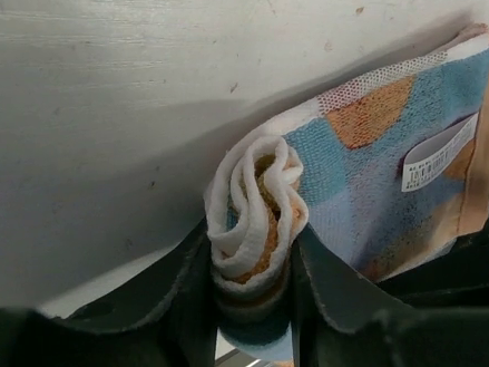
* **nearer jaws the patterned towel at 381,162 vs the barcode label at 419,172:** the patterned towel
